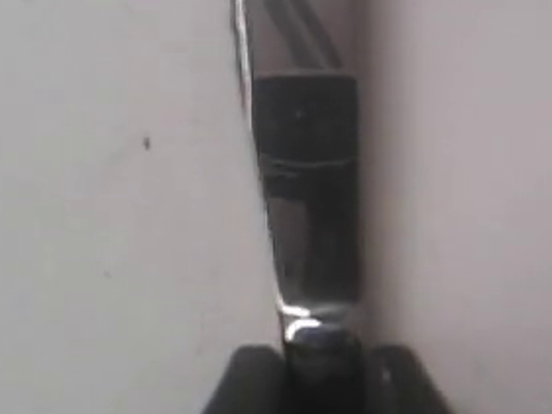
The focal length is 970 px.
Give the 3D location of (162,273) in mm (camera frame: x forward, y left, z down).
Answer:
(128, 15, 9)

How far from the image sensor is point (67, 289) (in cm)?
12.9

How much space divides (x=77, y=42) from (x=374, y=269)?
49 mm

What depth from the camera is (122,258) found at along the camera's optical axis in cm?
12.9

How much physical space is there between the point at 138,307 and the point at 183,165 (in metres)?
0.020

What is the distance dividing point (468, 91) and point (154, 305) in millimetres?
50

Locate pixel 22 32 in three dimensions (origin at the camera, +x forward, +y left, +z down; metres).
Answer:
(0.128, 0.033, -0.023)

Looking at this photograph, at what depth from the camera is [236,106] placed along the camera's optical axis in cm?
12.5

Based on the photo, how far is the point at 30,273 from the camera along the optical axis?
0.129 m

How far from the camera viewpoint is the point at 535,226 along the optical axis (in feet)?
0.412

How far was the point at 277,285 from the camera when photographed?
12.2 centimetres

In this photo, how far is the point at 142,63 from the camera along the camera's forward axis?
0.418ft

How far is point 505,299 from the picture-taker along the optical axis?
126mm

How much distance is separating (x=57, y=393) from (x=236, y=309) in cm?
2.7

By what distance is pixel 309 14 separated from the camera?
119 millimetres

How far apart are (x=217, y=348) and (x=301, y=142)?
3.0 cm

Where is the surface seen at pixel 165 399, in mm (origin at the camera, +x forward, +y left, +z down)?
(129, 15, 26)

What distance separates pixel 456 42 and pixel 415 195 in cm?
2.1
